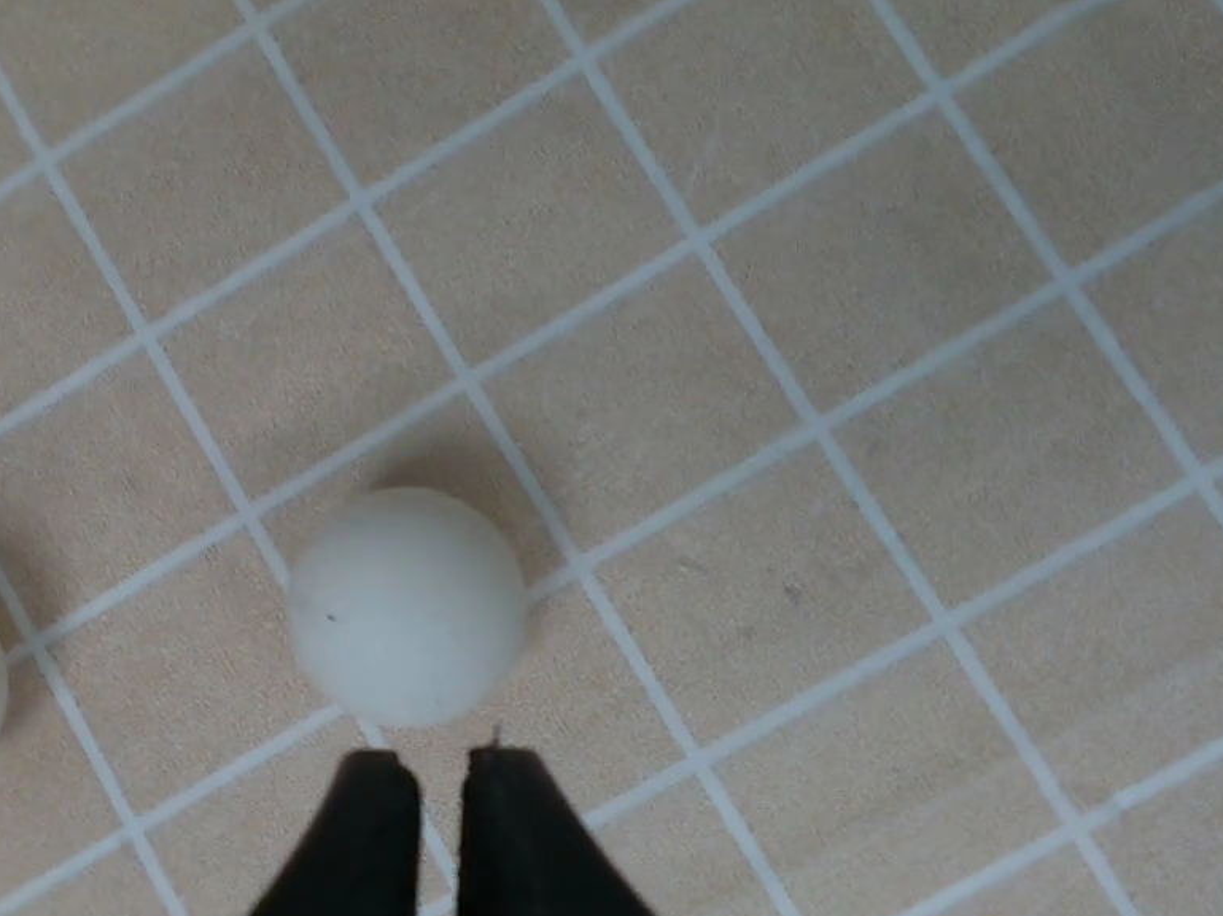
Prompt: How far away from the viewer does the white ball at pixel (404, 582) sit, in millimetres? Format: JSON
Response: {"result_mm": 222}

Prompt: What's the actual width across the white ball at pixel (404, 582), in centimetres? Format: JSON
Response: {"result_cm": 3.7}

